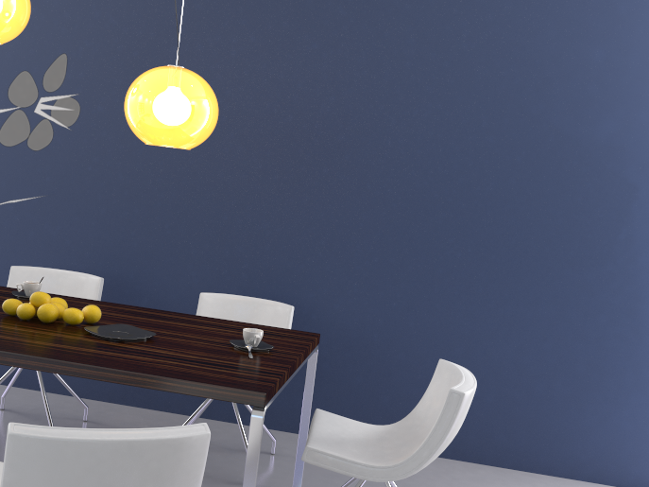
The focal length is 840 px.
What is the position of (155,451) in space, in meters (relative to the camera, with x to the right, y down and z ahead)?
(-0.42, 0.52, 2.09)

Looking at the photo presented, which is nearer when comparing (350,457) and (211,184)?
(350,457)

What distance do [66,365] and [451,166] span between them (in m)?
2.53

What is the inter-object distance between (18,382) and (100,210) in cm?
117

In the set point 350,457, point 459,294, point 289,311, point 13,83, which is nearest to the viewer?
point 350,457

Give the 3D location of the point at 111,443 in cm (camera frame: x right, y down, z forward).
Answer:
(-52, 48, 204)

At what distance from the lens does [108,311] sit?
3.69 metres

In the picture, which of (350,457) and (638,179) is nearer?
(350,457)

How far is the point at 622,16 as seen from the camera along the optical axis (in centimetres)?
441

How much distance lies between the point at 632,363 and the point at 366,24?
2.35 meters

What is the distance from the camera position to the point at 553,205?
4528mm

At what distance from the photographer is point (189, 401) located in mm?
4907

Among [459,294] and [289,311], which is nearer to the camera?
[289,311]

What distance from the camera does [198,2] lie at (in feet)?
15.6

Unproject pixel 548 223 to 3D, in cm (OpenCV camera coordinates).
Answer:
(122, -11, 454)

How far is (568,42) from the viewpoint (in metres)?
4.46

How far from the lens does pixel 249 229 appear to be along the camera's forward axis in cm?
479

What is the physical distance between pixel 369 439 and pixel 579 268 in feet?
5.85

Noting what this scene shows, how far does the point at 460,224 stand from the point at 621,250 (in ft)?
2.84

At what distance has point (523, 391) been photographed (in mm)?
4613

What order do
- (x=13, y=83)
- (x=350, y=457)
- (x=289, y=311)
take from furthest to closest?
1. (x=13, y=83)
2. (x=289, y=311)
3. (x=350, y=457)

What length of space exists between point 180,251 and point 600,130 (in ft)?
7.97

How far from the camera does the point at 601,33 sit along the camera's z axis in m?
4.43
